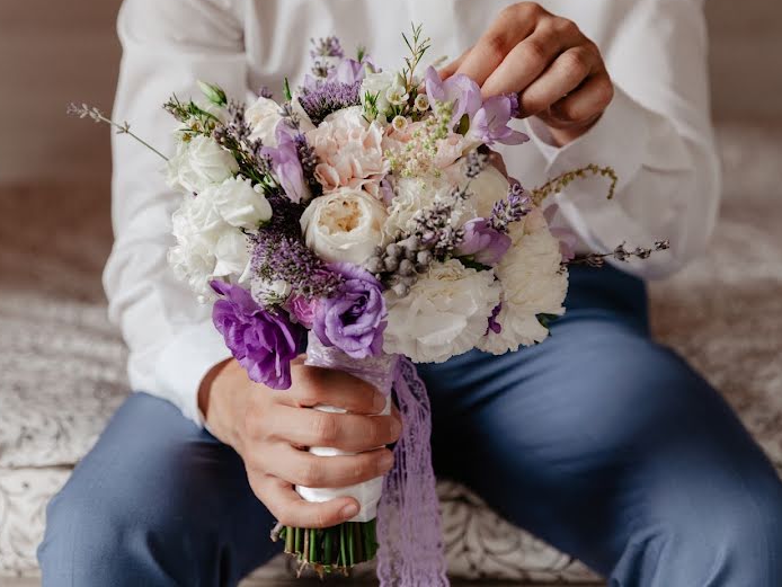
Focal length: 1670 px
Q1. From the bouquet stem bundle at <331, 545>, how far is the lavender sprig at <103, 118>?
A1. 29.5 cm

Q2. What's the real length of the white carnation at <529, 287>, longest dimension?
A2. 8.0 cm

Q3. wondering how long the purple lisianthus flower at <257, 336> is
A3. 7.2 cm

